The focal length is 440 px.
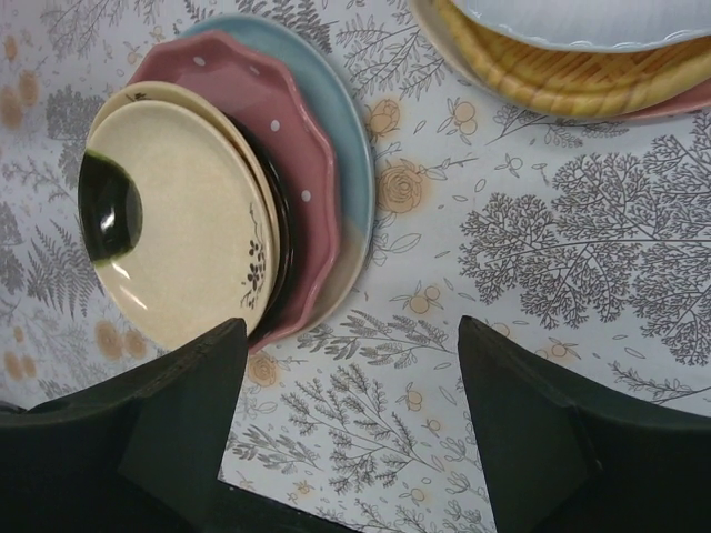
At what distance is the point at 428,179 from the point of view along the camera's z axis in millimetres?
234

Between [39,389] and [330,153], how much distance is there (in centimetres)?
49.2

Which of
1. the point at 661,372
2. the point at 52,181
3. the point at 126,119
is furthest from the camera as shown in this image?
the point at 52,181

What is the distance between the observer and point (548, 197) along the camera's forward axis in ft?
0.685

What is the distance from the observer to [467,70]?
0.642ft

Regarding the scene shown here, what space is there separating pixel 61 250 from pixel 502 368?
0.450 meters

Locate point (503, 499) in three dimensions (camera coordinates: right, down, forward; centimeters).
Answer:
(3.5, 5.4, 10.3)

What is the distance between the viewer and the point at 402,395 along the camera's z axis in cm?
27.1

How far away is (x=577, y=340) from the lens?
21.6cm

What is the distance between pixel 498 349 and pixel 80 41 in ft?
1.307

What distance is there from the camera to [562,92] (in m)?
0.169

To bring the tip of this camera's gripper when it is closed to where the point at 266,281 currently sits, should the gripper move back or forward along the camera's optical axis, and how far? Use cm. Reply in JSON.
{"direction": "forward", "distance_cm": 8.1}

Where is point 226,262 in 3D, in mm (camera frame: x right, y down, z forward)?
(-77, -5, 258)

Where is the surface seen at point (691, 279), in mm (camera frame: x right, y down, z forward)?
(147, 3, 189)

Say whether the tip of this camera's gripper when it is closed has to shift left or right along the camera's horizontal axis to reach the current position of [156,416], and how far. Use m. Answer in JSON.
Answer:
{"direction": "left", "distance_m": 0.037}

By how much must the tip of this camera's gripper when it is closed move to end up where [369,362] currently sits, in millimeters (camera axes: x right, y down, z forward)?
(10, 39, 128)

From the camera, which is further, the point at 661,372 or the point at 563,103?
the point at 661,372

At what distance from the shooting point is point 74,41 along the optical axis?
0.345 meters

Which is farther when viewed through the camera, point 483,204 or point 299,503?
point 299,503

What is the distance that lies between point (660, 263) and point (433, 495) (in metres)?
0.189

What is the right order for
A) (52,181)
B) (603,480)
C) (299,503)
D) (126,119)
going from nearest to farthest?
(603,480)
(126,119)
(299,503)
(52,181)

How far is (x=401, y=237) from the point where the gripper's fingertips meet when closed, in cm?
11.0

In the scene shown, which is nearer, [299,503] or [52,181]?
[299,503]

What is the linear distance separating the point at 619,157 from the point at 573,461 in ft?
0.551

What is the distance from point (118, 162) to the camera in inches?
10.52

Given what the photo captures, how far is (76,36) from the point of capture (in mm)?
343

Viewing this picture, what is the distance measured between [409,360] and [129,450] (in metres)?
0.205
